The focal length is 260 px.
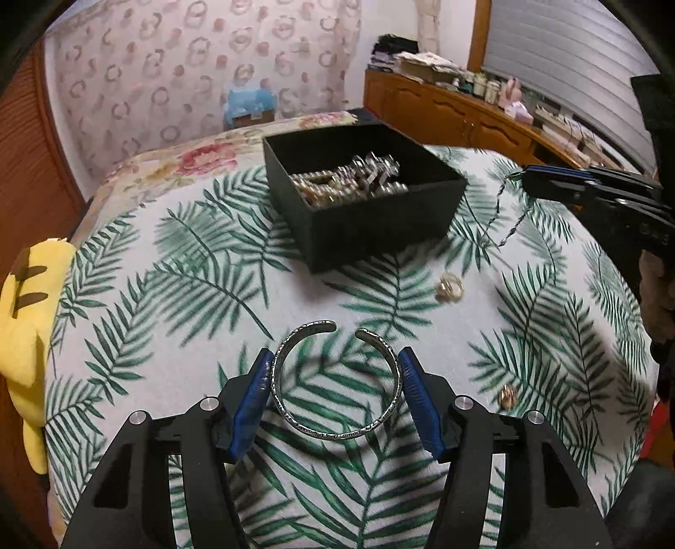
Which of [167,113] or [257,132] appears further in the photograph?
[167,113]

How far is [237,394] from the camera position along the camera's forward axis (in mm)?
84

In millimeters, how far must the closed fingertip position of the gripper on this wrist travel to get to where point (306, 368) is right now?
22

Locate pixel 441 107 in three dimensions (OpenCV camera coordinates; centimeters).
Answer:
(63.8, -110.9, 122.5)

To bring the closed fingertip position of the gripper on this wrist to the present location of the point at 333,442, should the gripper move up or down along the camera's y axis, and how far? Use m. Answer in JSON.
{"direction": "down", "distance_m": 0.045}

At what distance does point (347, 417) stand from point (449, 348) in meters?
0.076

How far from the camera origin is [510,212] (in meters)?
0.249

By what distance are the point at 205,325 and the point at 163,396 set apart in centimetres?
5.5

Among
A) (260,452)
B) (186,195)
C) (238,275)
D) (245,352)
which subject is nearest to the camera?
(260,452)

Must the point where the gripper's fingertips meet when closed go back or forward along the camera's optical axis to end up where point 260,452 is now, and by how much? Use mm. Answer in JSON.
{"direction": "back", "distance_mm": 20}

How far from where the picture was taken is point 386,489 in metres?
0.101

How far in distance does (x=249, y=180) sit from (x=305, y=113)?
77.34 inches

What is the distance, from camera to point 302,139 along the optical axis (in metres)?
0.211

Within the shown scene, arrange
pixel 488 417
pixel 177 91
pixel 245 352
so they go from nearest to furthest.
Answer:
1. pixel 488 417
2. pixel 245 352
3. pixel 177 91

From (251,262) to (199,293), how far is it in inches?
1.75

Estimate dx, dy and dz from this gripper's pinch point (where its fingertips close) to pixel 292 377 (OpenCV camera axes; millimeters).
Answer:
(-25, 15, 6)

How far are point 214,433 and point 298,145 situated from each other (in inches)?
9.08

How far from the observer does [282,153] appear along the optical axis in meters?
0.213

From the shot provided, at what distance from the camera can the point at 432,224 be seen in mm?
191

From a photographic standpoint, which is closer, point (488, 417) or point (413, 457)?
point (488, 417)

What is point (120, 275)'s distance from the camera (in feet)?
0.562

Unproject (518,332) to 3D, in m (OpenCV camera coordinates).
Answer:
(0.135, 0.033, 0.158)

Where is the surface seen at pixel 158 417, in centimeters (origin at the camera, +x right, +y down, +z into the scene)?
(-10.6, 7.7, 11.3)

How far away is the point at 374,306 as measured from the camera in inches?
6.56

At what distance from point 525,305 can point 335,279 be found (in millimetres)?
158

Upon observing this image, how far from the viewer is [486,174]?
0.300m
